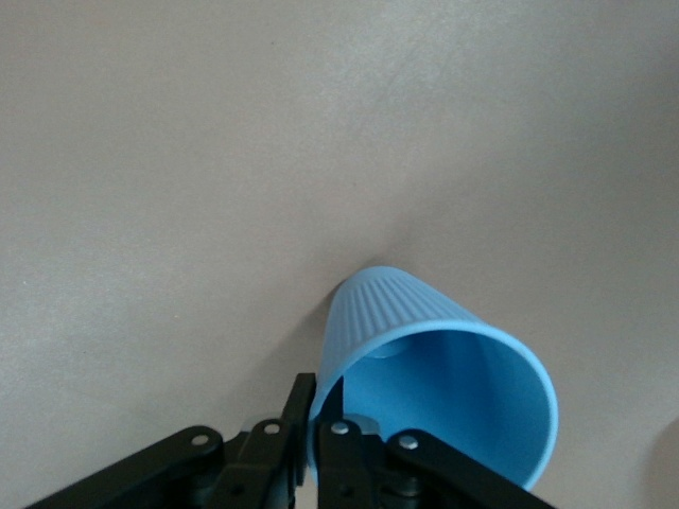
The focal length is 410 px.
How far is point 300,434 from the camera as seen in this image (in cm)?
12.8

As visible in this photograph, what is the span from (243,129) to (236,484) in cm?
17.0

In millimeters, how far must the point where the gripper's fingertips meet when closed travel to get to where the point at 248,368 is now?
77

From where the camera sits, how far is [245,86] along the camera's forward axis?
20.9 cm

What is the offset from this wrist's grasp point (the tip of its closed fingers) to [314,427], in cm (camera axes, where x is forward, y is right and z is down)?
(-3.4, 0.1, -0.8)

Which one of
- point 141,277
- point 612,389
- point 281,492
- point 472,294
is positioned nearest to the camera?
point 281,492

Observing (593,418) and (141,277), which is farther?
(593,418)

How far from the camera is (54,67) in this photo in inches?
7.71

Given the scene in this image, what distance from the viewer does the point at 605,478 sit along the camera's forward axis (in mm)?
276

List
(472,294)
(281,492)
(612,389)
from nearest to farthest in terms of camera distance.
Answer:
1. (281,492)
2. (472,294)
3. (612,389)

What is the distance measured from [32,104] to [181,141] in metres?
0.07

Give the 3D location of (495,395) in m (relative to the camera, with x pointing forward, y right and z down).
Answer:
(0.172, 0.064, 0.057)

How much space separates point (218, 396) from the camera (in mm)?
229

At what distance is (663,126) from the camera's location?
24.0 centimetres

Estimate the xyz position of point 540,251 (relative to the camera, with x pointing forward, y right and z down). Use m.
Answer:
(0.243, 0.117, -0.004)

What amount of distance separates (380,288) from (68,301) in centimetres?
16.3

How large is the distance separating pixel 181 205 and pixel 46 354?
0.11 meters

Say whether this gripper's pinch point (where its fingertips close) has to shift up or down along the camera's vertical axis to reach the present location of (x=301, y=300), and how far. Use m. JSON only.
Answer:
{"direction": "up", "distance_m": 0.039}

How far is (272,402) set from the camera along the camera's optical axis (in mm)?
233

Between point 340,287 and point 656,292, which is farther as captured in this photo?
point 656,292

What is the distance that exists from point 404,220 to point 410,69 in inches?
3.15

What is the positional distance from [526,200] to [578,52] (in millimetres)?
86

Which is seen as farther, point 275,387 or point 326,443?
point 275,387

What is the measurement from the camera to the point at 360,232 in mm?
227

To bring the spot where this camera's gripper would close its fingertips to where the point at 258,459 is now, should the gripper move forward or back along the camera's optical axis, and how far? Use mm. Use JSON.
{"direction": "back", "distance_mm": 59}

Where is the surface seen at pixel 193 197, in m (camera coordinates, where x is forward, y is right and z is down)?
(0.213, -0.078, -0.032)

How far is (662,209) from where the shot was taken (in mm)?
248
